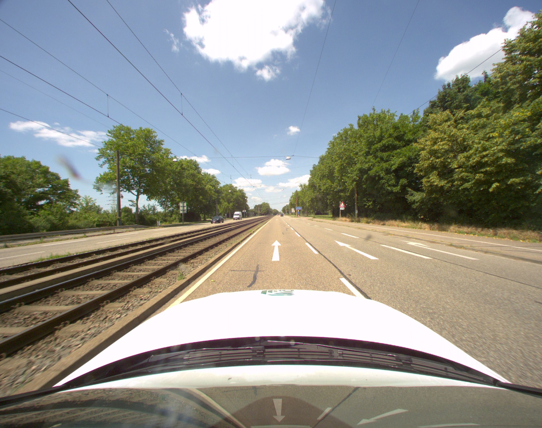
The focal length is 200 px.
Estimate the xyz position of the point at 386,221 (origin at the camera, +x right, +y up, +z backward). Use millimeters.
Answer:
(12526, -949, -22830)

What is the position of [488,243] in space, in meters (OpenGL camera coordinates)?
(9.23, -1.33, -8.77)

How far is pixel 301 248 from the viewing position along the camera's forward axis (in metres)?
9.10

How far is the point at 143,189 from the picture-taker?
3377 centimetres

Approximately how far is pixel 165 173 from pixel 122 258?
3543cm

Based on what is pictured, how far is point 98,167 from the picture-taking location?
3280cm

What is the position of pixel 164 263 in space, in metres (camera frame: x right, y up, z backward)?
(-3.66, -1.64, -6.73)

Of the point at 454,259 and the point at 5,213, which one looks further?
the point at 5,213

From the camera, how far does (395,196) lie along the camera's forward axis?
879 inches

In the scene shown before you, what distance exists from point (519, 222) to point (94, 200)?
165 feet

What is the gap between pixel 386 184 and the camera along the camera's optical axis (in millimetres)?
19928

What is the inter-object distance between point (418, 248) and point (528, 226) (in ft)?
21.5

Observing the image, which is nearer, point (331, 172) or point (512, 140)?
point (512, 140)

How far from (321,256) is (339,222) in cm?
2753

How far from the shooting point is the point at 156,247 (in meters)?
10.1

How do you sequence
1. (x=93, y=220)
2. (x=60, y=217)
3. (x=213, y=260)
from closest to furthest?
(x=213, y=260)
(x=60, y=217)
(x=93, y=220)

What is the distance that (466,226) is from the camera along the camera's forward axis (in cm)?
1236

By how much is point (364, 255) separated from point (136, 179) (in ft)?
119

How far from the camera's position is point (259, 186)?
1213 inches

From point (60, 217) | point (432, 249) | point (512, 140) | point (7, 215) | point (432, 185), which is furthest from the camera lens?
point (60, 217)

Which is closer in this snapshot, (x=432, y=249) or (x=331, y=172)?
(x=432, y=249)

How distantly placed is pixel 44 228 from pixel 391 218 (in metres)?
35.4

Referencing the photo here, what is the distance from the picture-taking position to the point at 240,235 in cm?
1492
